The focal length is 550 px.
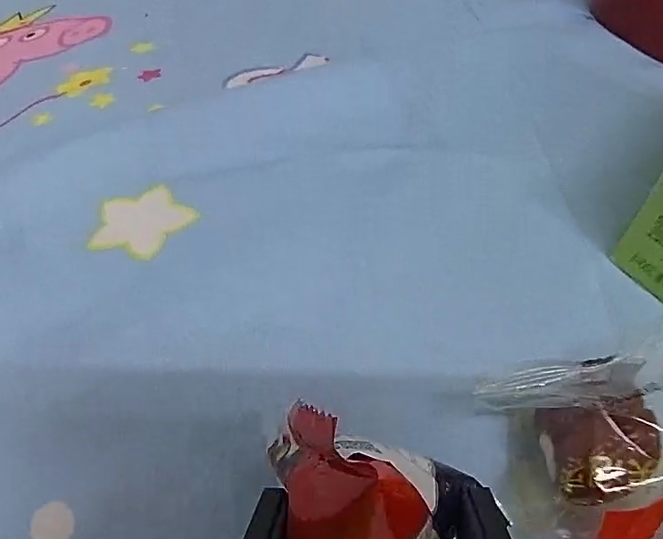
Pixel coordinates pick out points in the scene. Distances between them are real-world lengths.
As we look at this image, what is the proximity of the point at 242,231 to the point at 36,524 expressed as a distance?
118 millimetres

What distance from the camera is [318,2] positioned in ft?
1.130

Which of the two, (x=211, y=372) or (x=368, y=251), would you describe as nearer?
(x=211, y=372)

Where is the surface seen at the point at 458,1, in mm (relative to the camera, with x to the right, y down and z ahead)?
(91, -209, 378)

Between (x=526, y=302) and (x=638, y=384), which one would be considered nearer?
(x=638, y=384)

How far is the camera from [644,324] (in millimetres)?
183

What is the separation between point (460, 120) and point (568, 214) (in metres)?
0.073

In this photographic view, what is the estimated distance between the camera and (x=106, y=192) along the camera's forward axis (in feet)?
0.665

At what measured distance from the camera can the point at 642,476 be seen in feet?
0.370

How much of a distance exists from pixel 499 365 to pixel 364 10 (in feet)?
0.893

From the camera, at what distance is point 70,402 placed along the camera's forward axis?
14.4 cm

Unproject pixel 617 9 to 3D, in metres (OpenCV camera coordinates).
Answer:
(0.238, -0.239, 0.395)

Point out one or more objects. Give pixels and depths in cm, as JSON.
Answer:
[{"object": "red wrapper", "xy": [348, 521], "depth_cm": 9.1}]

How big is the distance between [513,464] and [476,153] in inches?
5.69

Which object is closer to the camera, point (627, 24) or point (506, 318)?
point (506, 318)

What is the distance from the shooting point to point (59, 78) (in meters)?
0.263

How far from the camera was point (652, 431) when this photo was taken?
0.388 ft

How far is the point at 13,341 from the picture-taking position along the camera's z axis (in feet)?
0.511
